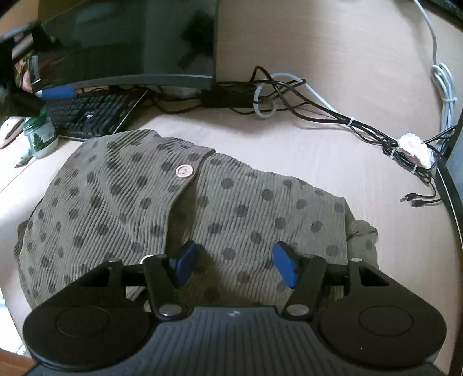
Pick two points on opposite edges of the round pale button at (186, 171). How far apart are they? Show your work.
True size: about 1.3 cm
Endpoints: (175, 171), (193, 171)
Size in pixels = 193 - 175 = 18 px
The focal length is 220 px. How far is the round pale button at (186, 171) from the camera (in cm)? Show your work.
Depth = focal length * true size / size in pixels = 220 * 1.3 / 18 = 15.9 cm
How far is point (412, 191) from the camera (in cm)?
23.3
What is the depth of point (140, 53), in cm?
24.9
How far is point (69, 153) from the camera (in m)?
0.308
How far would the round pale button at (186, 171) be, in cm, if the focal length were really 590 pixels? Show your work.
Depth = focal length * true size / size in pixels = 590 * 1.3 / 18 = 42.6 cm
